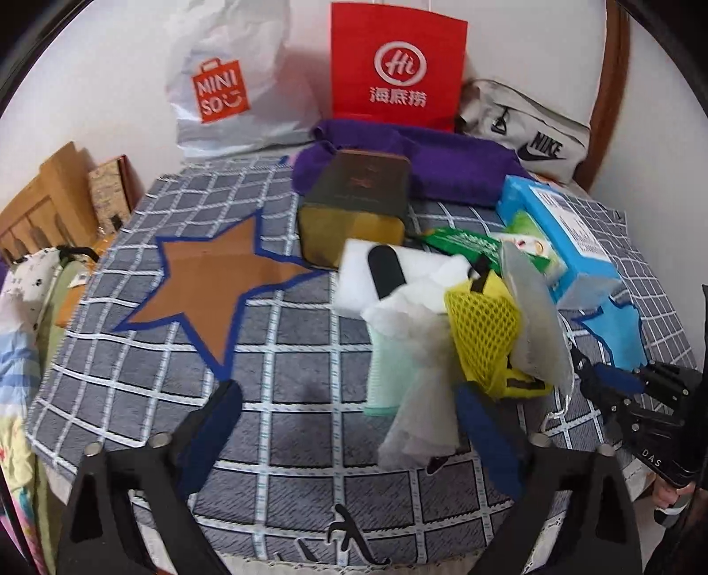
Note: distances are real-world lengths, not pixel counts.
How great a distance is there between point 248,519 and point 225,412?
0.265 ft

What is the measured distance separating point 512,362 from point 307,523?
0.137 meters

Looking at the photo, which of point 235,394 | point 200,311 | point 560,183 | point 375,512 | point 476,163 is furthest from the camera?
point 560,183

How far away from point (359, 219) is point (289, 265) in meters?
0.077

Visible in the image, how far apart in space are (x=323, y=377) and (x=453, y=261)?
111 millimetres

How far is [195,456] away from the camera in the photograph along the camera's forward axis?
0.064 metres

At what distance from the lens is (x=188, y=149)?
360 mm

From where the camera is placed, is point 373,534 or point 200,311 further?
point 200,311

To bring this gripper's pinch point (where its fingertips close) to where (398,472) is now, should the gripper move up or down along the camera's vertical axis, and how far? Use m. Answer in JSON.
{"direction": "down", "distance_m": 0.059}

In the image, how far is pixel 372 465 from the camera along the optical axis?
0.444ft

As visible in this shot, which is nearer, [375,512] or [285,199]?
[375,512]

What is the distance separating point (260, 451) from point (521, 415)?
6.81 inches

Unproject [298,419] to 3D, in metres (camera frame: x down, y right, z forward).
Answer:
(0.067, -0.030, 0.150)

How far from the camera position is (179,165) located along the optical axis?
0.516 meters

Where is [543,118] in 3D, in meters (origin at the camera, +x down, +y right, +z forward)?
(-0.377, 0.385, 0.336)

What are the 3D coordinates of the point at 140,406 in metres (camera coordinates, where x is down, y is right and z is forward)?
(0.070, -0.147, 0.139)

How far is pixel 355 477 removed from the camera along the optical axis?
0.430 ft

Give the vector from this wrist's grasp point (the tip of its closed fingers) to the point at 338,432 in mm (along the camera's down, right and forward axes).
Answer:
(38, -6, 16)

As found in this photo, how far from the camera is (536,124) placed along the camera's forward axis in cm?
34.3

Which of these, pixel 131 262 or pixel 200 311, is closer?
pixel 200 311

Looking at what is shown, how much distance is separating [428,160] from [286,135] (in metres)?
0.228

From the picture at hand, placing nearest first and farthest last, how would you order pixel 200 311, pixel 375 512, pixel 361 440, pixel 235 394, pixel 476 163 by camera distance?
pixel 235 394 < pixel 375 512 < pixel 361 440 < pixel 200 311 < pixel 476 163

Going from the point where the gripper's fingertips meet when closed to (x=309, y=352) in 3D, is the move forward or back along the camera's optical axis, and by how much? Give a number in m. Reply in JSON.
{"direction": "forward", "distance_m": 0.044}

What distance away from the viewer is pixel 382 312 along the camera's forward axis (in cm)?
14.2

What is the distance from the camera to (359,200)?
180 millimetres

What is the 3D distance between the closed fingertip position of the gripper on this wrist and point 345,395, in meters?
0.035

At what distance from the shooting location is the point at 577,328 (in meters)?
0.193
